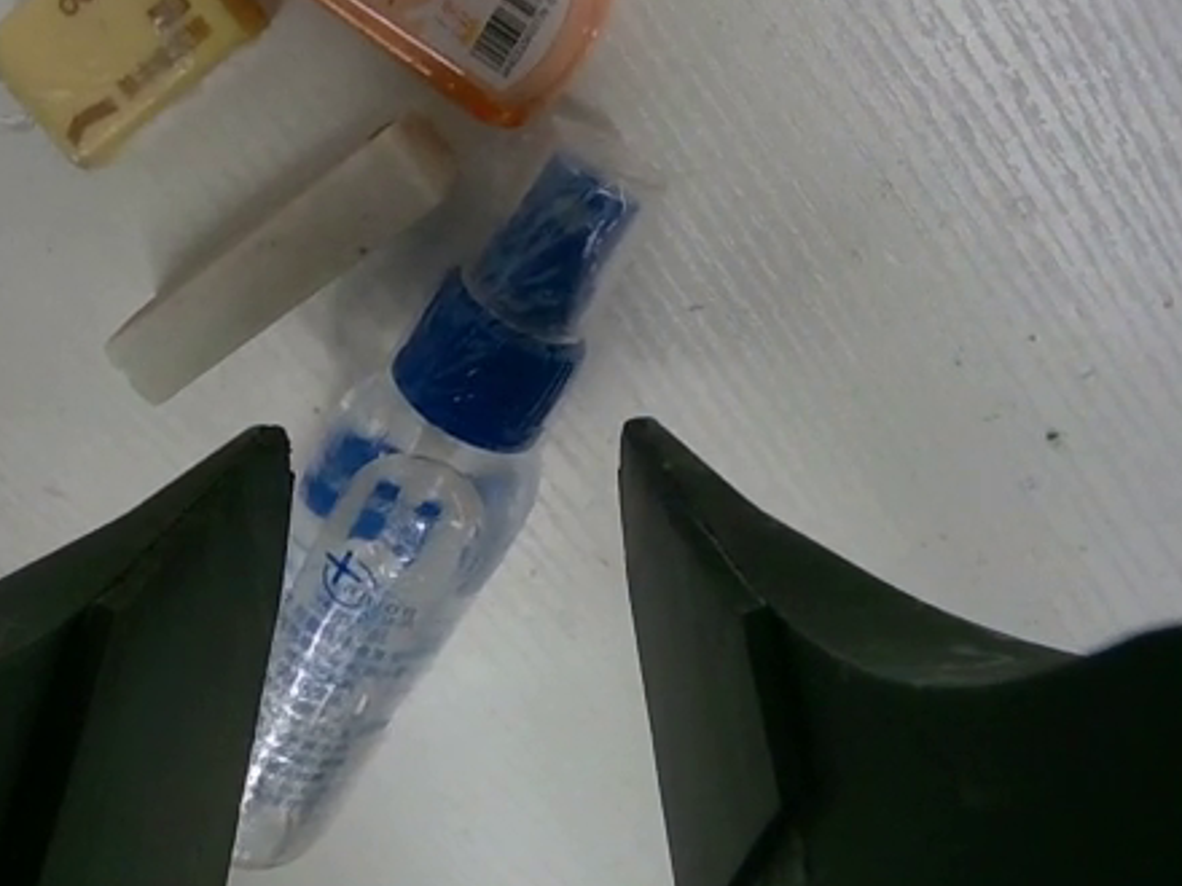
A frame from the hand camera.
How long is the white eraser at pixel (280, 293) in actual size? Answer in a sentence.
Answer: I'd guess 57 millimeters.
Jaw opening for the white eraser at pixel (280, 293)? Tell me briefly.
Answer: Just about 12 millimeters.
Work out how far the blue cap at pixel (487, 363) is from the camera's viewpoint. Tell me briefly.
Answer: 139 millimeters, roughly.
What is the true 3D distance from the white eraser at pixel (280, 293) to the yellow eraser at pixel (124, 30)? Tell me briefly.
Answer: Best guess: 40 millimeters.
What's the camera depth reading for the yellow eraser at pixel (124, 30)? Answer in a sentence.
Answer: It's roughly 139 millimeters from the lens.
